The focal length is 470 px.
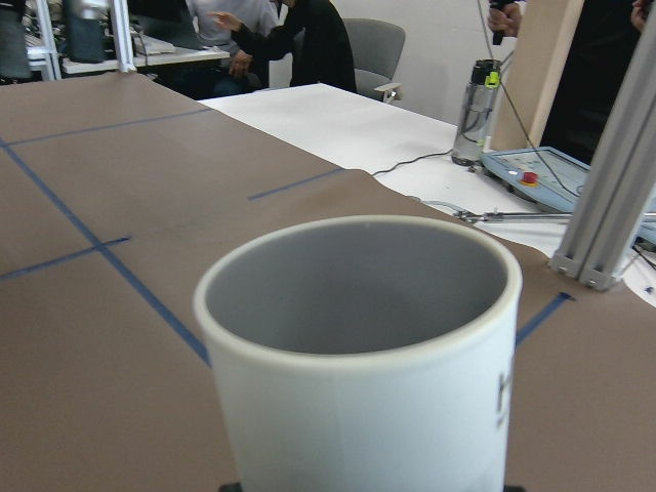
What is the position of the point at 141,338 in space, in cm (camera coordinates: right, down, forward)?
(-16.8, 8.5, 42.5)

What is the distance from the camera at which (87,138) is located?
84.0 centimetres

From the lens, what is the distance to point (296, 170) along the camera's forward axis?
0.78 m

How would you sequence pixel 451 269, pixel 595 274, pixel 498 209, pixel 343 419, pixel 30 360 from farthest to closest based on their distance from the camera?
1. pixel 498 209
2. pixel 595 274
3. pixel 30 360
4. pixel 451 269
5. pixel 343 419

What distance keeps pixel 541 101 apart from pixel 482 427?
47.22 inches

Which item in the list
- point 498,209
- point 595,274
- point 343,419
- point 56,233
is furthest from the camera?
point 498,209

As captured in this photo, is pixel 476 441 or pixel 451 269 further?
pixel 451 269

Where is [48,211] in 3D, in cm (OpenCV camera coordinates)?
(-36.1, -4.2, 60.9)

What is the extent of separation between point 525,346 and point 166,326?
337mm

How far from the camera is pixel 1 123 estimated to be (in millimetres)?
881

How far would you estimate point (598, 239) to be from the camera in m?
0.50

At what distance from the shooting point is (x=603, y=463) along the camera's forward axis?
1.134 ft

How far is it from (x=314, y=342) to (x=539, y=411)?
12.08 inches

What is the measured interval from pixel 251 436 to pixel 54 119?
3.295ft

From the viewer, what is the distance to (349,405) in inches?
3.36

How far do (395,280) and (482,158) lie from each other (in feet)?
3.35

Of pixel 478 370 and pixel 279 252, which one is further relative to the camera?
pixel 279 252

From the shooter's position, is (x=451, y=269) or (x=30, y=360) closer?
(x=451, y=269)

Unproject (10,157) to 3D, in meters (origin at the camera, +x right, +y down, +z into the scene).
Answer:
(-0.507, -0.138, 0.751)

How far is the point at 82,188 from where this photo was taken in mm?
673

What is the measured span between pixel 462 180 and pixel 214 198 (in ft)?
1.94

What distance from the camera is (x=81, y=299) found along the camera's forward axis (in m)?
0.47

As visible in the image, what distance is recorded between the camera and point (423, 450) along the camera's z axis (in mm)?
88
